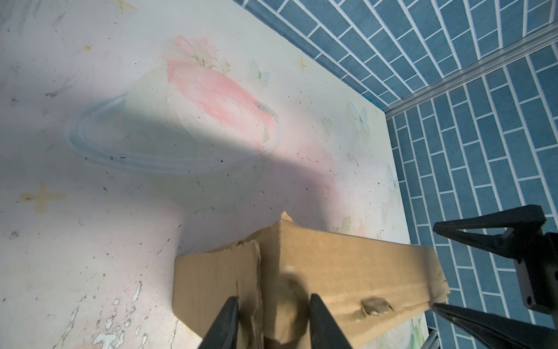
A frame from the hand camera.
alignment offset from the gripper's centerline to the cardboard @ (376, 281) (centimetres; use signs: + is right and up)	[8, -3]
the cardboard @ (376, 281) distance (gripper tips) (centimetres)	9
